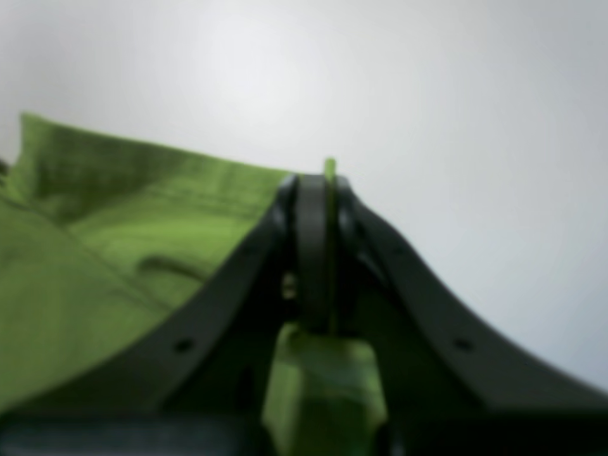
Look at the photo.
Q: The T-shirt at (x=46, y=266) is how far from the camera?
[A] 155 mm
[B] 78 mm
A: A
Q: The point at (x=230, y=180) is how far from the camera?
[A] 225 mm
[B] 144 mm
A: B
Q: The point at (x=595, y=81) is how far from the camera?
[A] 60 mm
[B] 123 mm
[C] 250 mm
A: B
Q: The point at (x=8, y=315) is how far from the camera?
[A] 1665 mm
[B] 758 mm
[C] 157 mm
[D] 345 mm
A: C
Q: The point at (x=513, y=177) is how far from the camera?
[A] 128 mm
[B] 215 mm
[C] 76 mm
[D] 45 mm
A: A
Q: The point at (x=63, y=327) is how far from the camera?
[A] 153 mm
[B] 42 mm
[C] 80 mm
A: A
